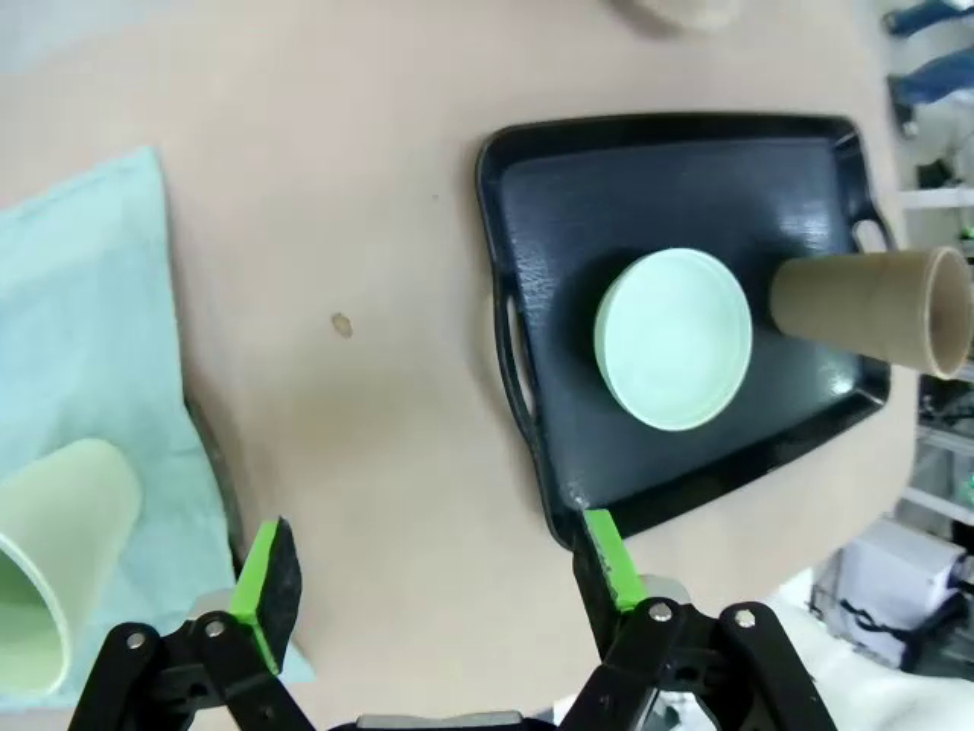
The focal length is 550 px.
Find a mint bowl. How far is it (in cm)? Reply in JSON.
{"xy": [673, 340], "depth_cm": 33.7}
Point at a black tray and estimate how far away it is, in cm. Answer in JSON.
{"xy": [670, 183], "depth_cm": 37.7}
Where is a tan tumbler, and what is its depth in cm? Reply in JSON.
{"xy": [868, 305], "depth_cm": 30.3}
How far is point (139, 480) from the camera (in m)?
0.300
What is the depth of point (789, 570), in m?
0.481
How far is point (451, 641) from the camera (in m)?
0.384
